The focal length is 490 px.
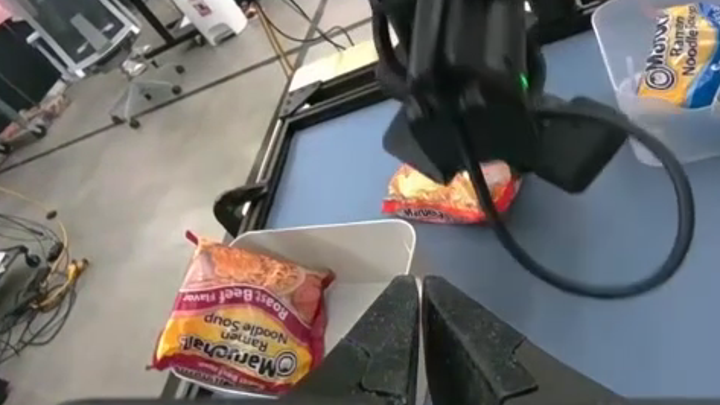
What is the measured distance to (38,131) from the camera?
4502mm

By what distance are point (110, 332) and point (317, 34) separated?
6.668 feet

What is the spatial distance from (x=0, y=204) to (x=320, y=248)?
14.099 feet

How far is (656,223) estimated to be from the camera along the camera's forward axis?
354mm

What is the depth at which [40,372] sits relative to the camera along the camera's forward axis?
2.138 metres

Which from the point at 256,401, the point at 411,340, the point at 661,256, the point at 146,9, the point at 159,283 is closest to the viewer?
the point at 256,401

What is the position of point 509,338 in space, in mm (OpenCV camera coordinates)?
(23, 21, 73)

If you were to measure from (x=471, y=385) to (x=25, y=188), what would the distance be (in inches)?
179.54

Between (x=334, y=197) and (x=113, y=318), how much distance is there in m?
1.952

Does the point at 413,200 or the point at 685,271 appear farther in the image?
the point at 413,200

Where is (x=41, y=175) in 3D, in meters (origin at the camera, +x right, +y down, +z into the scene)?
(-2.438, -0.203, 3.825)

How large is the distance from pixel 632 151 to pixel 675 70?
0.235ft

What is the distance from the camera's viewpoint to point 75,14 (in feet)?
10.617

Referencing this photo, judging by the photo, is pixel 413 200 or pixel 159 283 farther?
pixel 159 283

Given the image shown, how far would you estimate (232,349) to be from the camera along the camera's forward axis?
37.8cm

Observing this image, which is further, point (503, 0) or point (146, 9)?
point (146, 9)

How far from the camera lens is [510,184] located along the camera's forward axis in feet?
1.328

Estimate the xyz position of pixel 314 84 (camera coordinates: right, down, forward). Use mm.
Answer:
(-66, -172, 725)

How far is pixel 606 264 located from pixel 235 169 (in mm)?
2267

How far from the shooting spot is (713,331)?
293mm

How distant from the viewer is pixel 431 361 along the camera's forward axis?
90 millimetres

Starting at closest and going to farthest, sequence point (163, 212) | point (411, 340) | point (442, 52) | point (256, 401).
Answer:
point (256, 401) < point (411, 340) < point (442, 52) < point (163, 212)

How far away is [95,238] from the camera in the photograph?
2.722m
